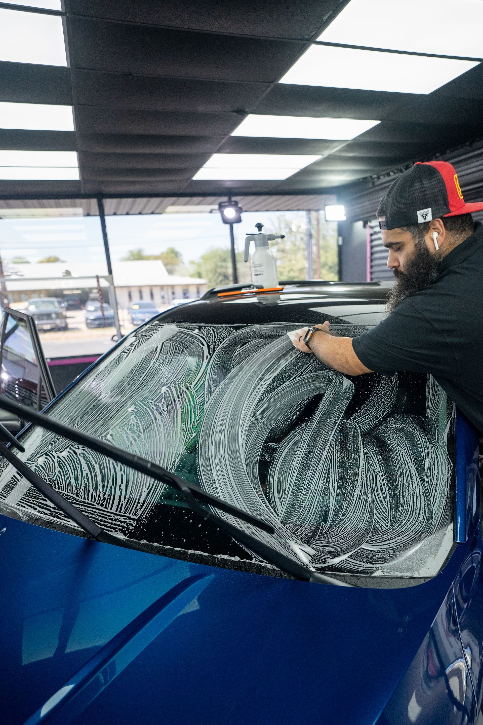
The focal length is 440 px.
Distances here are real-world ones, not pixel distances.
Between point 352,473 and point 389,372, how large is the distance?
0.86 ft

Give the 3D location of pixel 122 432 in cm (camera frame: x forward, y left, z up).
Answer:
(106, 28, -17)

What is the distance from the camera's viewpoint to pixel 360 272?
7.07m

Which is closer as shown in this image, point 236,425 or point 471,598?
point 471,598

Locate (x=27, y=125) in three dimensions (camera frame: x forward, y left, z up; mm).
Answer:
(3506, 1690, 1865)

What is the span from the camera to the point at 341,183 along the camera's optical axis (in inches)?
257

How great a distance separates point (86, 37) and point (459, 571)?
2.82 metres

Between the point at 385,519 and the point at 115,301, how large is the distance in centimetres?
658

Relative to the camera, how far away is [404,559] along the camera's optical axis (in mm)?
742

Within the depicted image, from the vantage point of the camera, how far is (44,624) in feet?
2.10

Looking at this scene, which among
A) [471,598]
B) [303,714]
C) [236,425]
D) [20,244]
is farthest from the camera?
[20,244]

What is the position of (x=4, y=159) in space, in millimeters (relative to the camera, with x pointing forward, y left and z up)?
(4355, 2324, 1987)

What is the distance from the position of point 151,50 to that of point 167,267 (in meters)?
5.39

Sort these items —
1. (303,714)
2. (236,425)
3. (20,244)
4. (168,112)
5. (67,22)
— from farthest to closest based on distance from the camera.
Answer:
(20,244)
(168,112)
(67,22)
(236,425)
(303,714)

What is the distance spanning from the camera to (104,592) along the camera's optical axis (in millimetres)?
691

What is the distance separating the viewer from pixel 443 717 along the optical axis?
555 mm

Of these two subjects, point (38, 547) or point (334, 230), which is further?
point (334, 230)

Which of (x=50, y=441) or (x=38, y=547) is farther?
(x=50, y=441)

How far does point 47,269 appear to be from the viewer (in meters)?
6.77

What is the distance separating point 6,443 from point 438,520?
1018mm

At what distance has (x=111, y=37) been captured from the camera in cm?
231

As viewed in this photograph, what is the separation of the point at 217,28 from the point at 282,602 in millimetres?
2601

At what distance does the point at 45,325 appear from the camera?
23.8ft
